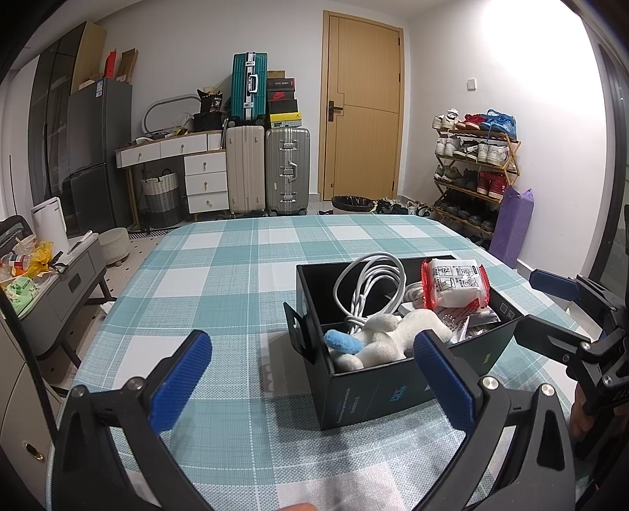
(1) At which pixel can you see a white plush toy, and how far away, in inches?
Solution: (387, 338), 5.3 inches
